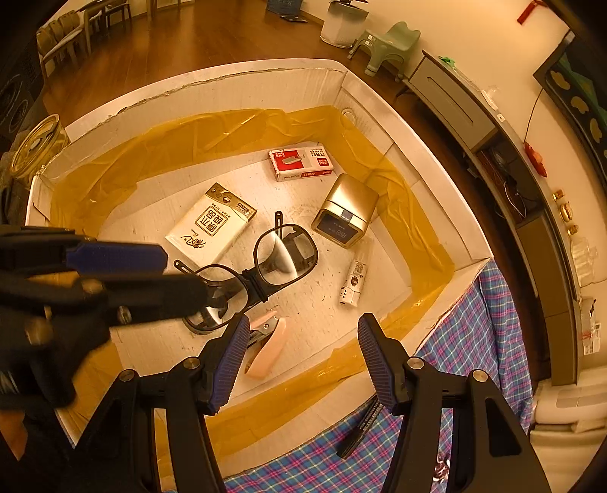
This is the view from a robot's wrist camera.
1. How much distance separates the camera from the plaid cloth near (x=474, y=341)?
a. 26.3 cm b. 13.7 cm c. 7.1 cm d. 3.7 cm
a
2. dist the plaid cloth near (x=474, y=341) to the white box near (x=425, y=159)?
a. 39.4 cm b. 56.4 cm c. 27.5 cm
c
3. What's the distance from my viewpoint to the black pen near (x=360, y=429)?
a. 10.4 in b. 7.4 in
b
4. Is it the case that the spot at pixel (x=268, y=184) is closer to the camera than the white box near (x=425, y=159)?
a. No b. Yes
a
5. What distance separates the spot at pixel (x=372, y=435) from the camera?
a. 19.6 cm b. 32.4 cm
a
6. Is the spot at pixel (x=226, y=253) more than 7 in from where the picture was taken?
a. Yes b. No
a
